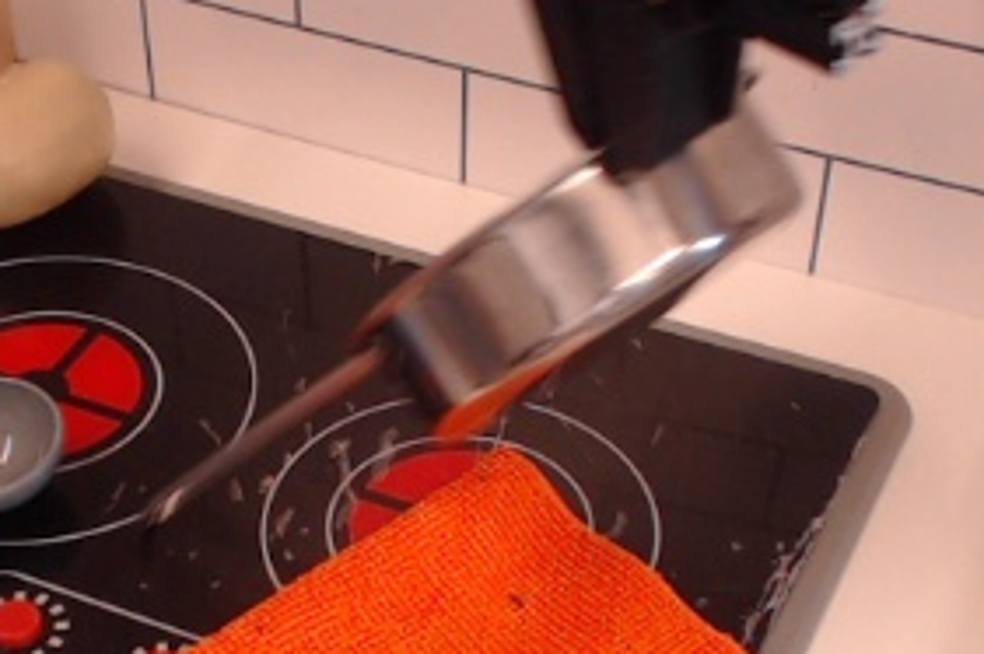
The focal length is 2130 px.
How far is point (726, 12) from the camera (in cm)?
35.5
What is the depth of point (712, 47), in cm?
38.1
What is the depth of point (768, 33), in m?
0.349
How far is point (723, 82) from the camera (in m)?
0.388
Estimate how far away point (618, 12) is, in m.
0.363
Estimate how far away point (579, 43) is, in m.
0.383
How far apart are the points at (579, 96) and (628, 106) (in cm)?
1.5
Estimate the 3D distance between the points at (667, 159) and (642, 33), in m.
0.030
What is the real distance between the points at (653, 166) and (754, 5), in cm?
4.7
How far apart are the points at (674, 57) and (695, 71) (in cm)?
2.1
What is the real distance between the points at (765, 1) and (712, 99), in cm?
4.5
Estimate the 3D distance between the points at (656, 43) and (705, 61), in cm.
2.5
